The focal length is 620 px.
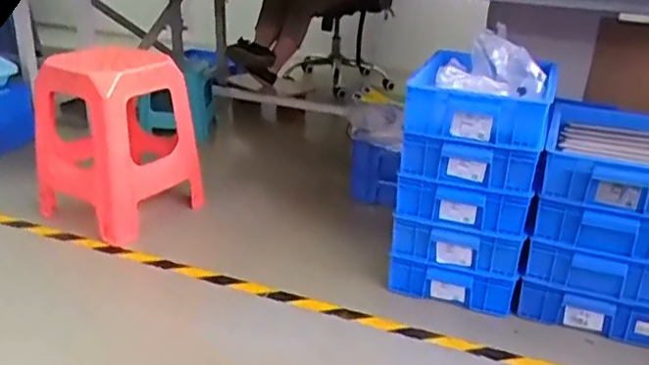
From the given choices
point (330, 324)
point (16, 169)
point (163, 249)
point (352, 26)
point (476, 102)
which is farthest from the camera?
point (352, 26)

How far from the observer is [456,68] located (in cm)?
132.1

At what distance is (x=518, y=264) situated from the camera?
1343 mm

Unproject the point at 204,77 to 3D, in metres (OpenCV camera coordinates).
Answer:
(-0.426, -0.374, 2.212)

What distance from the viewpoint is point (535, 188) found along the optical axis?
4.124ft

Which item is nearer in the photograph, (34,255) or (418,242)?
(418,242)

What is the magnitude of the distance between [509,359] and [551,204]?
32.6cm

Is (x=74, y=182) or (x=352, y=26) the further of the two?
(x=352, y=26)

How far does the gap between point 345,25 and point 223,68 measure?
24.40 inches

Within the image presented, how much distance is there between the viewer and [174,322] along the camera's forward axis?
153.2cm

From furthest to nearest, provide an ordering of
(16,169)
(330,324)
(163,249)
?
(16,169) → (163,249) → (330,324)

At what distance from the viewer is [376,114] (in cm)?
186.0

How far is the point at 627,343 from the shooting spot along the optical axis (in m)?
1.342

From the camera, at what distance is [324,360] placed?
4.626 ft

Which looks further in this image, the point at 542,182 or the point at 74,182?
the point at 74,182

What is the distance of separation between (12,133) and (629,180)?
1786mm

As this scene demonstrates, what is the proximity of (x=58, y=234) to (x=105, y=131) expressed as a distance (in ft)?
1.032

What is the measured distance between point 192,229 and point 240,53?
795 mm

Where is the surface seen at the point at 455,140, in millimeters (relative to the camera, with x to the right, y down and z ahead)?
(262, -84, 1249)

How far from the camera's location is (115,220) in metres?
1.558

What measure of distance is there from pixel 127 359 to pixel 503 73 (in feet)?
3.748

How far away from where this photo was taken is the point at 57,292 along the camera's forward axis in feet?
5.291

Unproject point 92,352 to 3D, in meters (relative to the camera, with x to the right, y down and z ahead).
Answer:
(-0.598, 0.439, 1.607)
